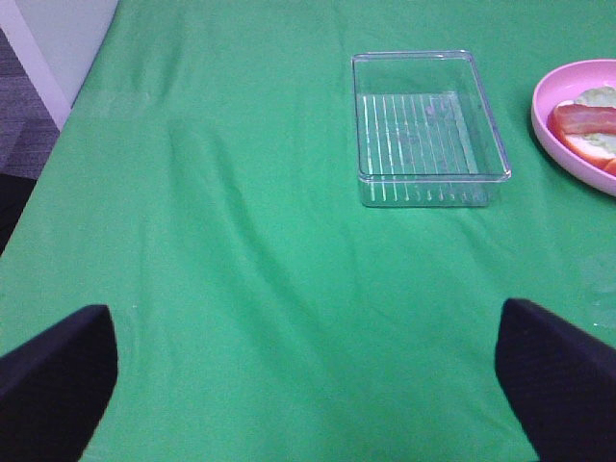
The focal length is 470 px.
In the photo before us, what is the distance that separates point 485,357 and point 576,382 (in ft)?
0.973

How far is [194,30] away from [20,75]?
4.824 feet

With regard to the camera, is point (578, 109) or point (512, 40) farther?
point (512, 40)

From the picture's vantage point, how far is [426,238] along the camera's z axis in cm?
43.4

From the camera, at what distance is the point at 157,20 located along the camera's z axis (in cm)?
67.8

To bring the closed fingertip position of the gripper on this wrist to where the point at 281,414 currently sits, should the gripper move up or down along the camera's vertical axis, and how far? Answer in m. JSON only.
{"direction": "down", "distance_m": 0.114}

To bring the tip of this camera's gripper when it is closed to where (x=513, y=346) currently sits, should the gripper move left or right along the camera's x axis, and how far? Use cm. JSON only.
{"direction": "right", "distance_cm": 4.9}

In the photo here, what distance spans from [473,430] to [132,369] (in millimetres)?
251

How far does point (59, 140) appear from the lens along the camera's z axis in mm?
525

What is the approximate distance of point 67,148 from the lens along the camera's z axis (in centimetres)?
51.6

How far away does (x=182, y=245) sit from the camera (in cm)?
43.3

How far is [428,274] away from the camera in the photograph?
1.343 feet

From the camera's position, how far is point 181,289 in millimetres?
404

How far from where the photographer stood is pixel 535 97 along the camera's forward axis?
503 millimetres

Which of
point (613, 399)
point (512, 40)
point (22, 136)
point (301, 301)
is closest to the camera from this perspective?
point (613, 399)

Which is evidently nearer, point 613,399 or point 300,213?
point 613,399

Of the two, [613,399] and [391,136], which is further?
[391,136]

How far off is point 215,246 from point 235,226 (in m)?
0.028

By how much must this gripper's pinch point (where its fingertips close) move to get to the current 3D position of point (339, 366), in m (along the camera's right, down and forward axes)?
(0.025, 0.087, 0.240)

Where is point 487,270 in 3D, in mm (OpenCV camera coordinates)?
(156, 52, 411)

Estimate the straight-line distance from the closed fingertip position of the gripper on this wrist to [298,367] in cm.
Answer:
25.5

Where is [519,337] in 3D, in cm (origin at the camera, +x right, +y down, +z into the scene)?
(4.9, 2.9, 11.0)

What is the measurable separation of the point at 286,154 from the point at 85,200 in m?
0.205

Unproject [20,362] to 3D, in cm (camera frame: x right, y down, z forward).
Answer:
(-5.2, 2.8, 8.8)

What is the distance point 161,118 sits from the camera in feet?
1.783

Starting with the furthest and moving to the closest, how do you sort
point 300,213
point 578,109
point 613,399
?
point 578,109 → point 300,213 → point 613,399

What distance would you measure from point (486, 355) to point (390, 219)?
0.143 meters
